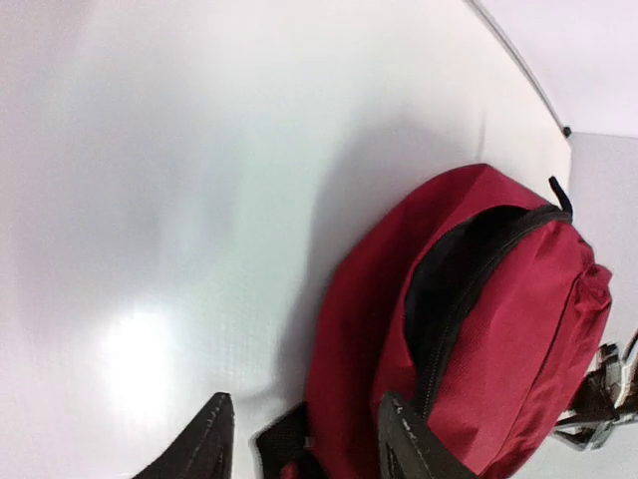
Estimate how far from the lens point (503,47) is. Report lengths in mm.
305 millimeters
What is the distance between the camera and point (461,117), in mm?
254 millimeters
How far is point (372,465) from me, looking through this camera, in mm?
161 millimeters
How far apart are point (412,119) and point (355,230) in real space, point to point, in mm?
88 millimeters
Compute the depth of point (272,36) in camera coordinates. Report lengths in mm.
146 millimeters
